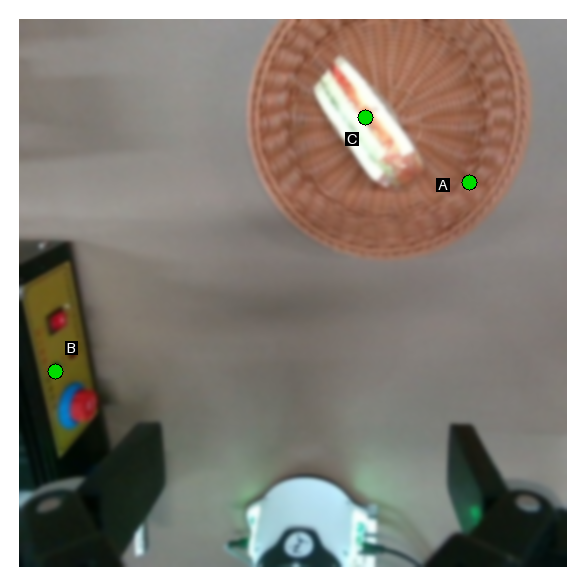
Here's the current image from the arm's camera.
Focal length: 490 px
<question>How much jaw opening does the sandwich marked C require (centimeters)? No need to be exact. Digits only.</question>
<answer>5</answer>
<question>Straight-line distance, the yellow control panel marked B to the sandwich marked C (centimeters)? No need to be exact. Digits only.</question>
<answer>48</answer>
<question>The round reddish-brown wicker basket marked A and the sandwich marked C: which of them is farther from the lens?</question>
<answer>round reddish-brown wicker basket</answer>
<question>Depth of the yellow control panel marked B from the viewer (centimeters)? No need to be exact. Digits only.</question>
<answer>59</answer>
